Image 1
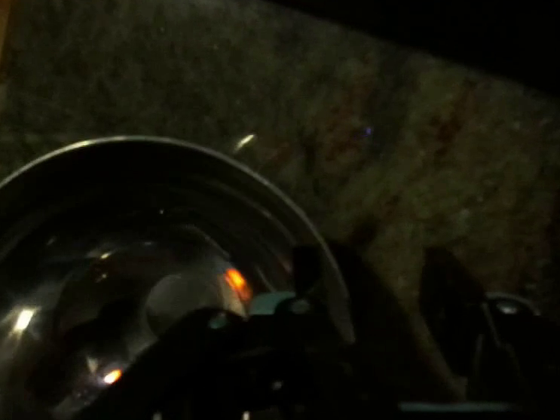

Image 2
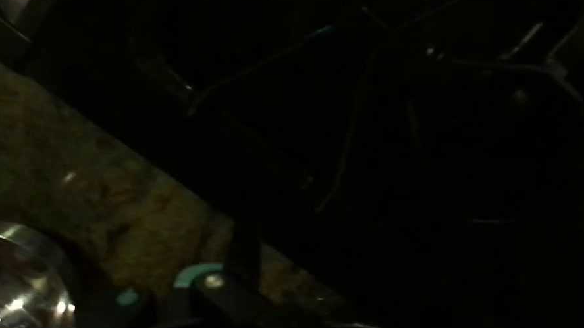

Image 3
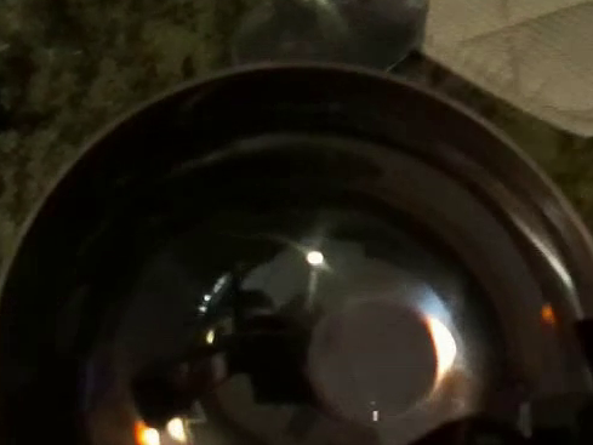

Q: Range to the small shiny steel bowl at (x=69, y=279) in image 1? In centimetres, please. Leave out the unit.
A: 19.6
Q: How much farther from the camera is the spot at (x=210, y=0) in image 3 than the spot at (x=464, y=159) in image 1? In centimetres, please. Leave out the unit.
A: 34.1
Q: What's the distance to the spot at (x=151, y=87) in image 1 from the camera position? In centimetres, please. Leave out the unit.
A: 20.6
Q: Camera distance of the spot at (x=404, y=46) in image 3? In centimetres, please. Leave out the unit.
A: 45.3
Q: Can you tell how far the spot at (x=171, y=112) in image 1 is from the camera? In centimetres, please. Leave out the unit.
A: 20.6
